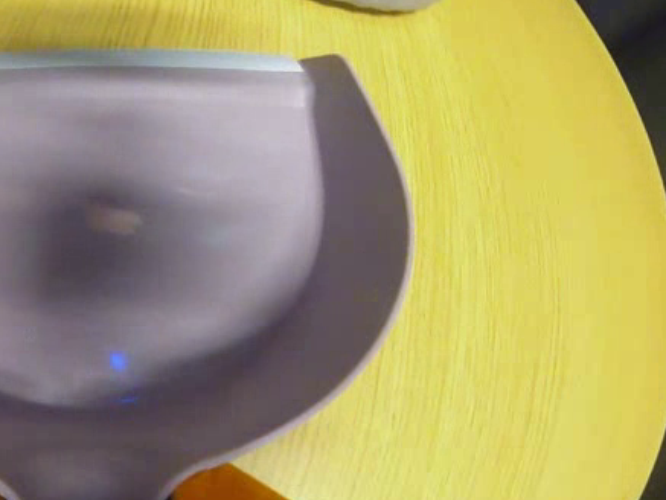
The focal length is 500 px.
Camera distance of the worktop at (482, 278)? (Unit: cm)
Roughly 21.0 cm from the viewpoint.
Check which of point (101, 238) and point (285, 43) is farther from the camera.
Point (285, 43), I'd say.
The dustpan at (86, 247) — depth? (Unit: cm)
Its depth is about 13.9 cm.
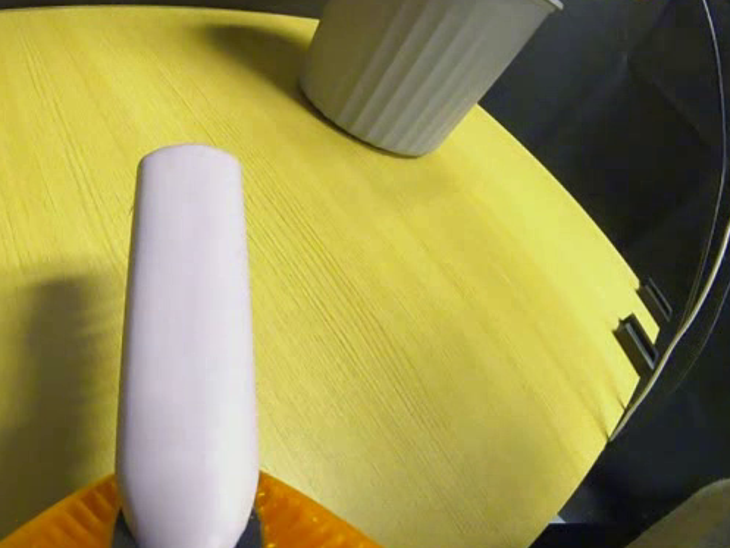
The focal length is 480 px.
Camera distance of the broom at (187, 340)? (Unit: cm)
Roughly 10.9 cm from the viewpoint.
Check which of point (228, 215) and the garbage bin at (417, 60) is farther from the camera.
The garbage bin at (417, 60), I'd say.
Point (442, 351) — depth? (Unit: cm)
Its depth is about 29.6 cm.
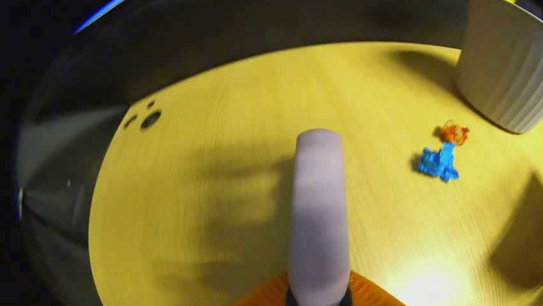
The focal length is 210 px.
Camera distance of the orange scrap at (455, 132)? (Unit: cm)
Roughly 18.7 cm from the viewpoint.
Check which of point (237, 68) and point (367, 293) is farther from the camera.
Point (237, 68), I'd say.
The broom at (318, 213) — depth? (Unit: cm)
Its depth is about 11.0 cm.
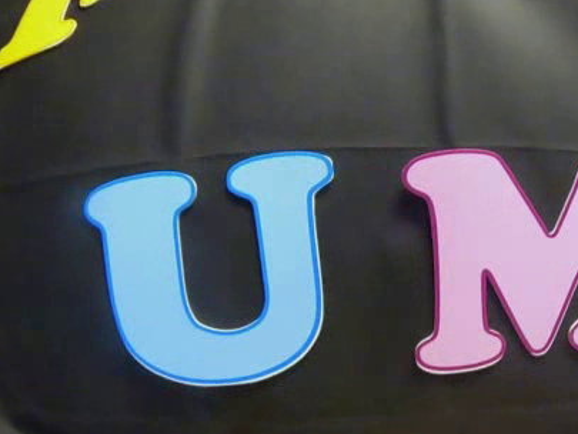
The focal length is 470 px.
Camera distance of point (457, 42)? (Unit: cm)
Roughly 58.2 cm from the viewpoint.
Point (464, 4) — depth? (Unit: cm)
Its depth is about 58.6 cm.
